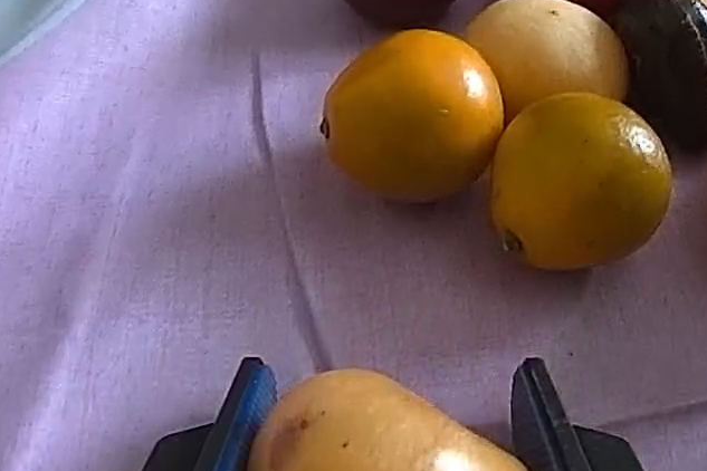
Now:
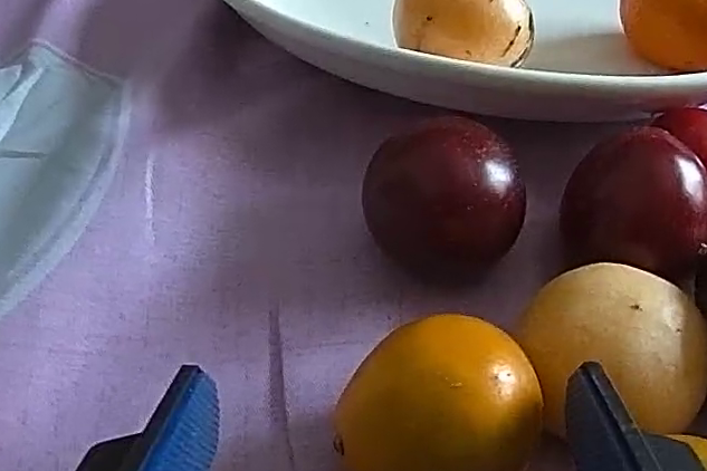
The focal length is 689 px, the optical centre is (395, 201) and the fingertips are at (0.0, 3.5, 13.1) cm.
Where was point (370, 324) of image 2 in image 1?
[335, 58]
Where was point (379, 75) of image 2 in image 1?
out of view
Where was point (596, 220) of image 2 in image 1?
out of view
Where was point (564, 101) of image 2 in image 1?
out of view
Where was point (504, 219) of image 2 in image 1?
out of view
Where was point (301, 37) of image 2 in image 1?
out of view
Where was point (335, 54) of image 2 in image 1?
out of view
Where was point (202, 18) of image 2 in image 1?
out of view
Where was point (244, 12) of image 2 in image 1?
out of view
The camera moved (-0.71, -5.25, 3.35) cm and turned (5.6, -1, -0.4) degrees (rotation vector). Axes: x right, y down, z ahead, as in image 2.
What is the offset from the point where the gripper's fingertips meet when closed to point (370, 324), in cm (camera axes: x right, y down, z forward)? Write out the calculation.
Same point in image 1: (335, 58)
Lens distortion: small
Without the rotation = (335, 58) rotated by (-5.6, 1, 0.4) degrees = (349, 127)
Disparity in y = 127 - 324 = -197 px
Pixels from centre = 127 - 201 = -74 px
Depth = (focal length · move down - pixels from centre · move ahead) / disparity = (689 · (-5.25) - (-74) · 3.35) / (-197) = (-3617.25 - (-247.9)) / (-197) = -3369.35 / (-197) = 17.1 cm
Right of the camera = (x - centre x) · depth / focal length = (370 - 395) · 17.1 / 689 = -0.6 cm
Down from the camera = (y - centre y) · depth / focal length = (324 - 201) · 17.1 / 689 = 3.1 cm
From the fingertips = (right, down, depth) - fingertips = (-0.6, 3.1, 17.1) - (0.0, 3.5, 13.1) = (-0.6, -0.4, 4.0) cm
Is that point where the fingertips would close? no
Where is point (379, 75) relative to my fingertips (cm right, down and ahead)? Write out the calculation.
Same point in image 1: out of view, so can't triangulate
Estimated depth ≈ 19.4 cm
Right of the camera = (x - centre x) · depth / focal length = (379 - 395) · 19.4 / 689 = -0.5 cm
Down from the camera = (y - centre y) · depth / focal length = (75 - 201) · 19.4 / 689 = -3.5 cm
From the fingertips = (right, down, depth) - fingertips = (-0.5, -3.5, 19.4) - (0.0, 3.5, 13.1) = (-0.5, -7.0, 6.3) cm
Is that point where the fingertips would close? no
